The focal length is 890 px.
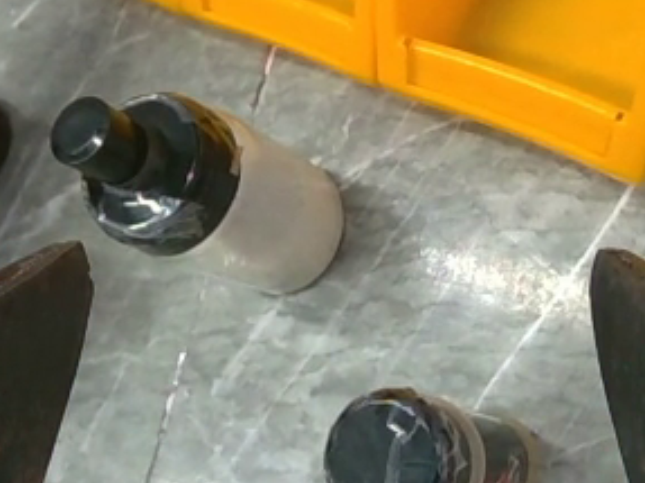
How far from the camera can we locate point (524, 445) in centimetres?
33.5

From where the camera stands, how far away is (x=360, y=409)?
0.881 feet

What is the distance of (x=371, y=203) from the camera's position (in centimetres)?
40.1

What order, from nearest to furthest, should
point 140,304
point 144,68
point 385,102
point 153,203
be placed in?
1. point 153,203
2. point 385,102
3. point 140,304
4. point 144,68

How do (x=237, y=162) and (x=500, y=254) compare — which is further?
(x=500, y=254)

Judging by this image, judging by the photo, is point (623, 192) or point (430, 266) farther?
point (430, 266)

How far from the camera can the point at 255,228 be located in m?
0.347

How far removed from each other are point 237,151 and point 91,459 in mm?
198

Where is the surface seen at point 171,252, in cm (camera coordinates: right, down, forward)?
(-5.5, 0.4, 33.1)

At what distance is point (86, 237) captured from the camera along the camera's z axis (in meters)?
0.477

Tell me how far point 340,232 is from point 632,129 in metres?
0.144

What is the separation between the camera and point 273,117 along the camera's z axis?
436mm

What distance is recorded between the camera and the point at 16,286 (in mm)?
126

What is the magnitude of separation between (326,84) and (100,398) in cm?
19.1

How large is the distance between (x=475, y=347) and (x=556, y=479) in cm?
6.0

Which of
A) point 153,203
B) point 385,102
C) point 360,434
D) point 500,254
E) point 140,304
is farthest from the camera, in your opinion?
point 140,304

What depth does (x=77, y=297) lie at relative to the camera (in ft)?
0.490

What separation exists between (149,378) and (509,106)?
219mm

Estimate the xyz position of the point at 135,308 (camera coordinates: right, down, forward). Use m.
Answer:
(-0.093, 0.033, 0.451)

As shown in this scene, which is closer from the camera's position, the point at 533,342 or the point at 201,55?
the point at 533,342

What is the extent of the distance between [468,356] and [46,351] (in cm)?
25.4

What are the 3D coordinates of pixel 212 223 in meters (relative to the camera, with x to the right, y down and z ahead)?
(-0.040, -0.007, 0.326)

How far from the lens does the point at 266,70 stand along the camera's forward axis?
0.446m
